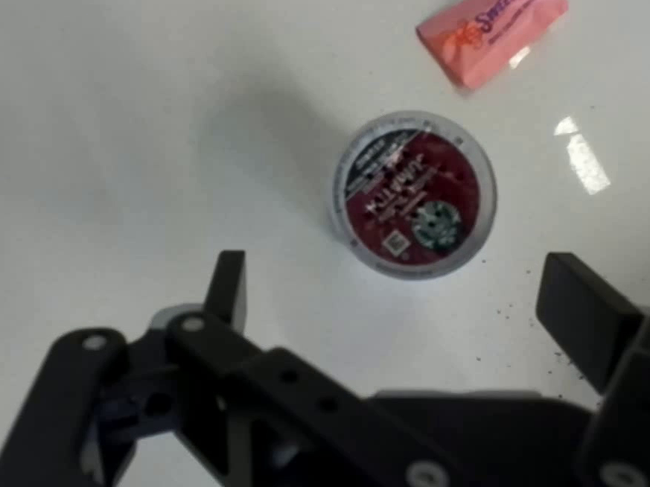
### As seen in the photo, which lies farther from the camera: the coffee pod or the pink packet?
pink packet

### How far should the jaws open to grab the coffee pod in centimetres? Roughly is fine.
5

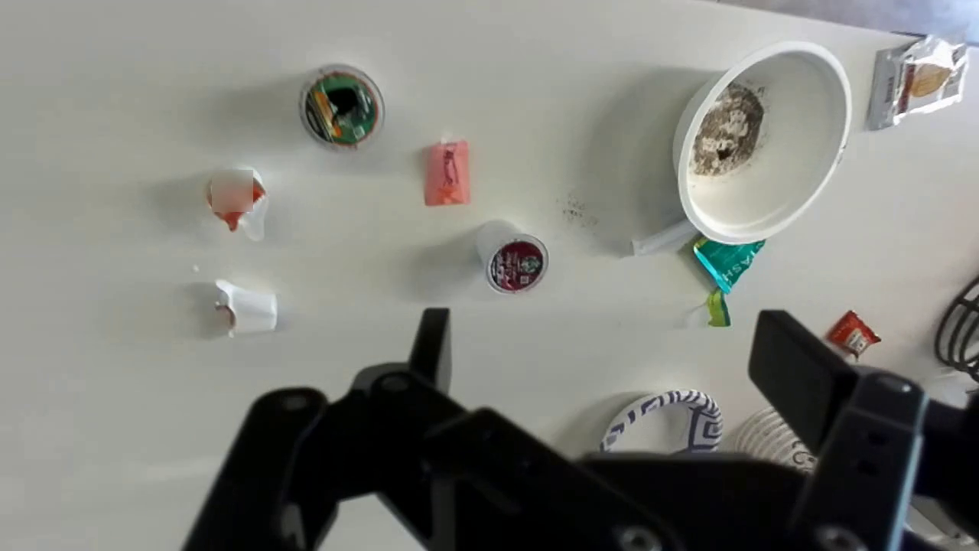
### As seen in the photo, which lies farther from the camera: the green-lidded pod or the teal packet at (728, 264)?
teal packet

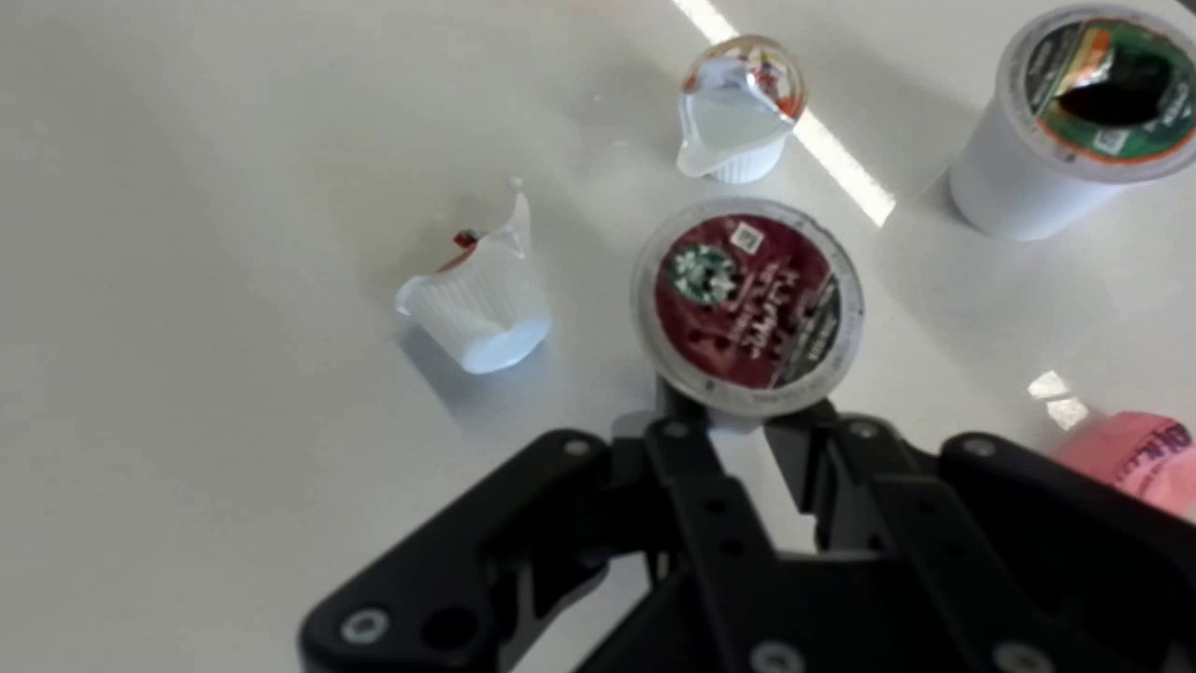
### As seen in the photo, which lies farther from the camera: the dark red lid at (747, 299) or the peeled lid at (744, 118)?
peeled lid

